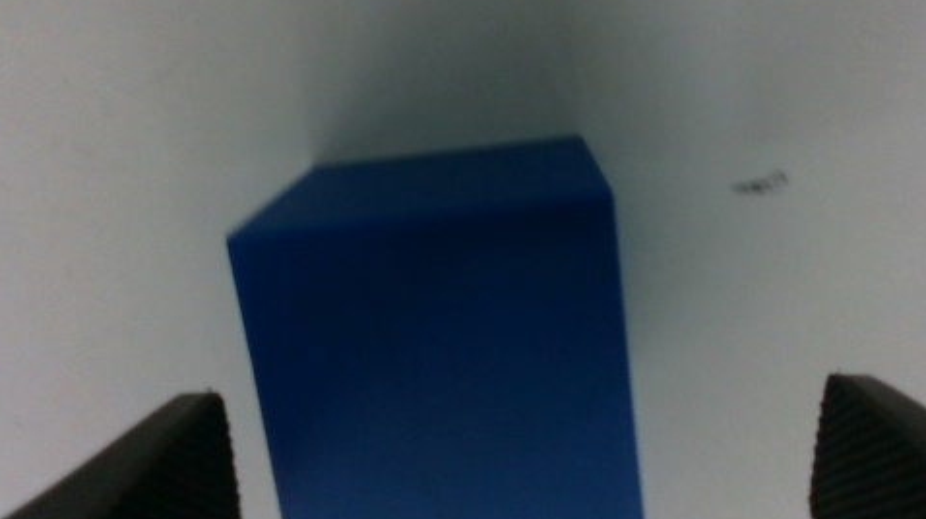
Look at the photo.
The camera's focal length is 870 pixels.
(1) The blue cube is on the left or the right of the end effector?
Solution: Left
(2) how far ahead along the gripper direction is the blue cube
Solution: 0.9cm
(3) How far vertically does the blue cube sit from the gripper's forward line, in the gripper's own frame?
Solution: Up 1.4cm
